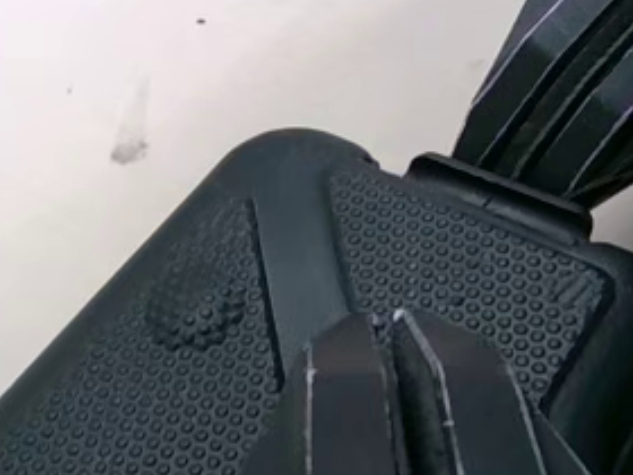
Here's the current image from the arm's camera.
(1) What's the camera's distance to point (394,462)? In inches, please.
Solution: around 2.6 in
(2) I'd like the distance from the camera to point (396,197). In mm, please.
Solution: around 124 mm
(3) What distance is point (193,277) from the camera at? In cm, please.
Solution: around 12.2 cm
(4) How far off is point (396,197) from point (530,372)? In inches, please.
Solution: around 1.3 in
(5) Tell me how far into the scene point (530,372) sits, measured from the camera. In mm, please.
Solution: around 102 mm
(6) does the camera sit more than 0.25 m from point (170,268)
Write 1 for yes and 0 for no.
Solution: 0
